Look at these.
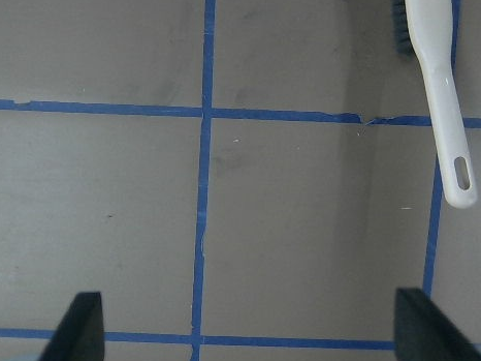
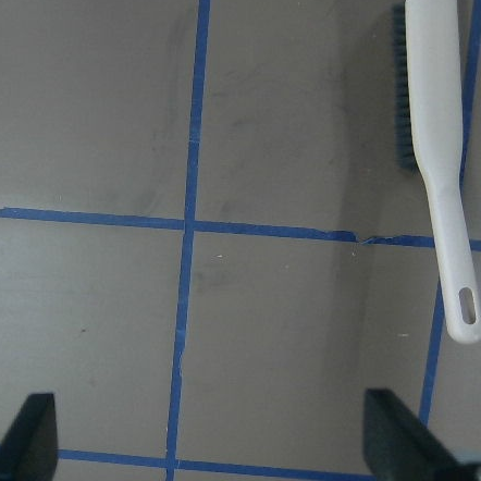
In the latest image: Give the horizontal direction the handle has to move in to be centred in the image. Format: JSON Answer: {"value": "left"}
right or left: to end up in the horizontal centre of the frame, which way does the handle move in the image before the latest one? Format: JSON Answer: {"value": "left"}
